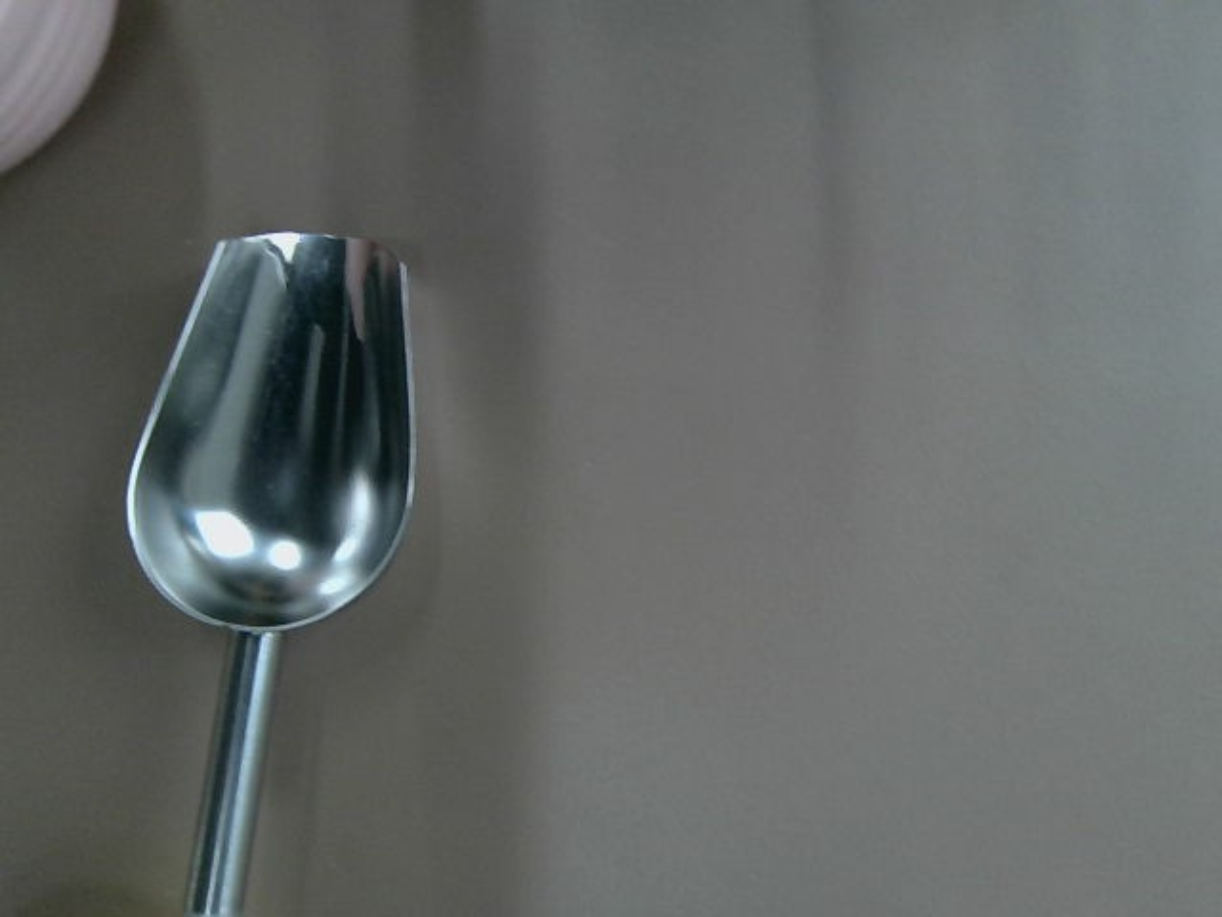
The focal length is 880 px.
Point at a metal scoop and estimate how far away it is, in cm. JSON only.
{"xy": [273, 472], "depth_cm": 31.5}
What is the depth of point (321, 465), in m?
0.318
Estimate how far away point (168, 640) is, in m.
0.343
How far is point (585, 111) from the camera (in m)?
0.337
